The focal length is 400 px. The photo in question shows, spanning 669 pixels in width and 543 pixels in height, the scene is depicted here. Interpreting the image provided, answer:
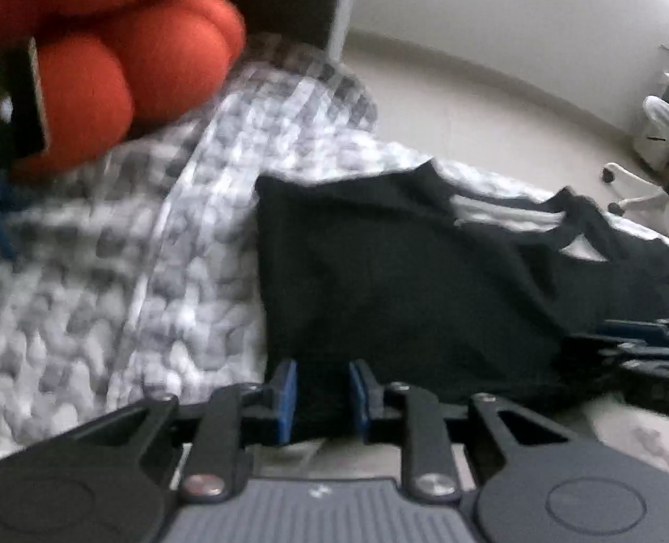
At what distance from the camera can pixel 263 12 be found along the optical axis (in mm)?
417

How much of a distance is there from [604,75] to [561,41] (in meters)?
0.326

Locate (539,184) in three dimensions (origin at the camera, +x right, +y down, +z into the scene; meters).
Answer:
(0.706, -0.301, 1.209)

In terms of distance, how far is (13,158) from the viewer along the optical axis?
6.71 inches

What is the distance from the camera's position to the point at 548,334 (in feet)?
0.704

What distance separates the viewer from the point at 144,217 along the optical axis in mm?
218

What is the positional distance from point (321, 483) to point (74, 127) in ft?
0.893

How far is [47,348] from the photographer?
0.167 meters

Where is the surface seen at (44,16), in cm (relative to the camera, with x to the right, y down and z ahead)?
(-21.5, -19.4, 18.8)

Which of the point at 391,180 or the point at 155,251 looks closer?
the point at 155,251

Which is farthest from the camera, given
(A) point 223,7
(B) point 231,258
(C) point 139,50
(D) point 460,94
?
(D) point 460,94

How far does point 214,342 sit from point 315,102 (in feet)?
1.053

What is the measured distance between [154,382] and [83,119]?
0.191m

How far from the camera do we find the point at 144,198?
24.4 cm

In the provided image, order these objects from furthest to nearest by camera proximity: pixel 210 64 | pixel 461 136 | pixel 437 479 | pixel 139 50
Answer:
pixel 461 136 > pixel 210 64 > pixel 139 50 > pixel 437 479

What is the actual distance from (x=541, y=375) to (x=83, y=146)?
33.2 centimetres

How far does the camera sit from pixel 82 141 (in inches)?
8.91

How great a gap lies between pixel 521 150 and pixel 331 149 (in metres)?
1.304

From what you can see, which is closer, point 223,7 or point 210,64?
point 210,64

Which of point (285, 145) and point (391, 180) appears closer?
point (391, 180)

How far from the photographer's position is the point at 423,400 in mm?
96

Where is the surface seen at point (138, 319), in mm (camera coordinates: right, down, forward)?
(-98, 24, 179)

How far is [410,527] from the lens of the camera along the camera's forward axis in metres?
0.049
